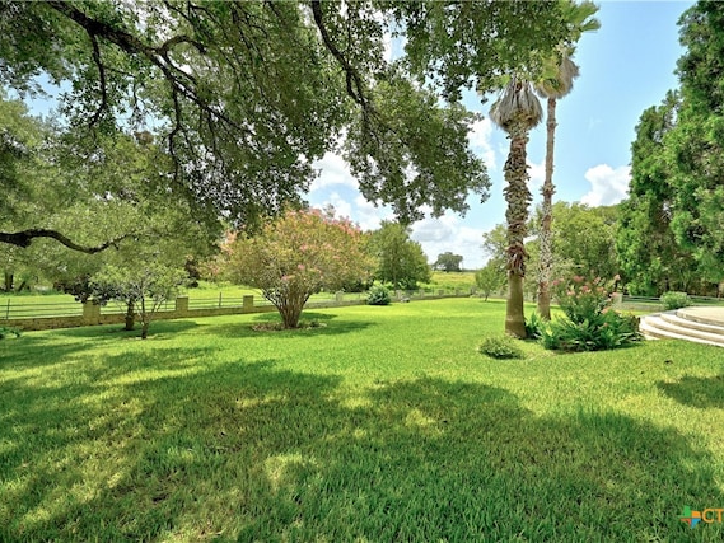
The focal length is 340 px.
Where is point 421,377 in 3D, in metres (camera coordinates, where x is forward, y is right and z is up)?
(6.26, 1.13, -1.95)

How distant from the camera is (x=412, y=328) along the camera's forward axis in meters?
13.9

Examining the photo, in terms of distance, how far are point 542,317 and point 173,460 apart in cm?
1411

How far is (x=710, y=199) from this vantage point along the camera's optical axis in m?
4.78

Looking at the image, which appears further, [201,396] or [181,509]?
[201,396]

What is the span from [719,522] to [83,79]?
918 centimetres

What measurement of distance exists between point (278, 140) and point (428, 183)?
109 inches

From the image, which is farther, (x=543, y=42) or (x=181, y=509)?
(x=543, y=42)

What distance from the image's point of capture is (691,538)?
2.14 meters

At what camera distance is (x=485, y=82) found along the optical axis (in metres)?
4.61

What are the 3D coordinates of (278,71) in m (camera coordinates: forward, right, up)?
(5.12, -1.21, 2.94)

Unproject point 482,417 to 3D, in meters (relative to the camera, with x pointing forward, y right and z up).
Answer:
(4.19, 1.52, -1.82)

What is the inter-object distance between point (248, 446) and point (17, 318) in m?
18.1

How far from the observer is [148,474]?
10.2ft

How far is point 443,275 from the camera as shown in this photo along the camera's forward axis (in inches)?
3091

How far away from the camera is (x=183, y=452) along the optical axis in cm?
345

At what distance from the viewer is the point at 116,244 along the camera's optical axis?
9650 millimetres

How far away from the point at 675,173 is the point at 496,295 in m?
35.7

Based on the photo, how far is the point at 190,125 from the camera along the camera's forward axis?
22.3 feet

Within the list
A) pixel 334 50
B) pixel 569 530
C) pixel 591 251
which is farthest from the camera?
pixel 591 251

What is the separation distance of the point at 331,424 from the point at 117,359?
277 inches

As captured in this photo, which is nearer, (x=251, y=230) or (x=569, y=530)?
(x=569, y=530)

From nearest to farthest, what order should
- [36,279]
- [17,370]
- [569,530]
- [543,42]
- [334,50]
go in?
[569,530] < [543,42] < [334,50] < [17,370] < [36,279]
